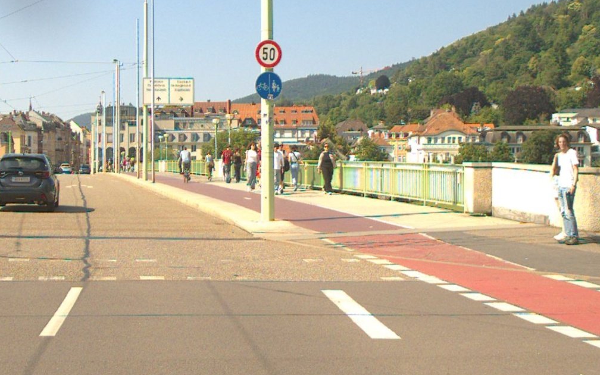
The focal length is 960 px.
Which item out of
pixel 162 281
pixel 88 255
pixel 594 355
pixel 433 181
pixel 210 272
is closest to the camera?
pixel 594 355

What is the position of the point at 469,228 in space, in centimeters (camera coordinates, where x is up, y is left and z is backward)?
(-72, -315, -1844)

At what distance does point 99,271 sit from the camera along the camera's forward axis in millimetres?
12089

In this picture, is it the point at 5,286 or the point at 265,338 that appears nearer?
the point at 265,338

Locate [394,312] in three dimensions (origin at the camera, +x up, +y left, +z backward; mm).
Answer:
(-1172, -926, -9647)

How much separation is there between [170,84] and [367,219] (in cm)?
3726

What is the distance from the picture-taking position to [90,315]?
8.93m

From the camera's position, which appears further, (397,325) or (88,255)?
(88,255)

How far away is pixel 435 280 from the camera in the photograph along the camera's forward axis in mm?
12240

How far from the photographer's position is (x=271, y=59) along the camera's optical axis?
2076cm

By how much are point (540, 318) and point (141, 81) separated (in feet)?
157

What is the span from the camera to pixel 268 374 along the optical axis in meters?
6.90

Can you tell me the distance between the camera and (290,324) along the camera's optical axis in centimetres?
873

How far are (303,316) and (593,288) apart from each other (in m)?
4.29

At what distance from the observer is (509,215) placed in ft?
67.7

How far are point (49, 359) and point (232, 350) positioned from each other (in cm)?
144

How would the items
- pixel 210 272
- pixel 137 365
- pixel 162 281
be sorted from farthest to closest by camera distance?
pixel 210 272 → pixel 162 281 → pixel 137 365

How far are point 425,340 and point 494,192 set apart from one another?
44.9 ft

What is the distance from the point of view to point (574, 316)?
9.85 m

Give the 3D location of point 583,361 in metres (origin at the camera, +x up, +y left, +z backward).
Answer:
(-1.27, -2.15, -7.65)

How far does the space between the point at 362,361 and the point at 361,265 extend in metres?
6.20

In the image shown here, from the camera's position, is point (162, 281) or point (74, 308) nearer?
point (74, 308)

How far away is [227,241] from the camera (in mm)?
16641
